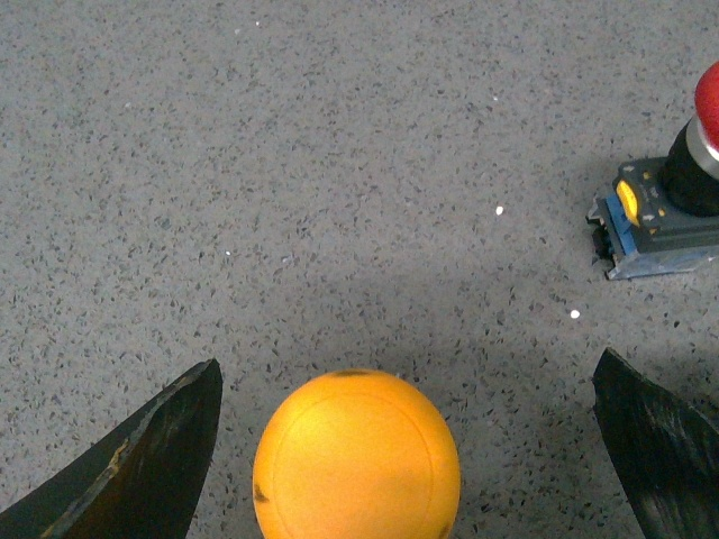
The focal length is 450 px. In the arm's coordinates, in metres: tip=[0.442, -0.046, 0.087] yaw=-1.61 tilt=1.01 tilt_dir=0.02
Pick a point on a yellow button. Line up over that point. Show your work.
Yellow button: at (357, 455)
Spot straight below the gripper: (398, 370)
Offset right in the picture ≈ -0.007 m
Offset up in the picture ≈ -0.019 m
Picture right, in the arm's axes = (cos(yaw), sin(yaw)) = (cos(-1.61), sin(-1.61)) = (-0.039, -0.999)
Picture up, in the arm's axes = (-sin(yaw), cos(yaw)) = (0.999, -0.039)
Move = offset right * picture right + offset up * picture up = -0.007 * (-0.039, -0.999) + (-0.019) * (0.999, -0.039) = (-0.019, 0.008) m
Target = tip + move = (0.442, -0.046) + (-0.019, 0.008) = (0.423, -0.038) m
Length of the move = sqrt((-0.019)^2 + 0.008^2) = 0.021 m
Lined up before moving (within 0.02 m)? 0.021 >= 0.02, so no
